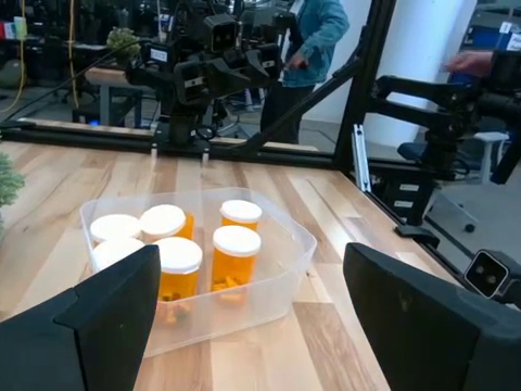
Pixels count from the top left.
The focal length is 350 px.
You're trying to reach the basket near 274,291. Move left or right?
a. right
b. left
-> a.
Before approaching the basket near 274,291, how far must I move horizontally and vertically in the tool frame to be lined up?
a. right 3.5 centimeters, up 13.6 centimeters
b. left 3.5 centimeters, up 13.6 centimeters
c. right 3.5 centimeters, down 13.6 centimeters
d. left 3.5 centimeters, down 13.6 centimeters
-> c.
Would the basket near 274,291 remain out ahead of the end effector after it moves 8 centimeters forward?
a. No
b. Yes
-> b.
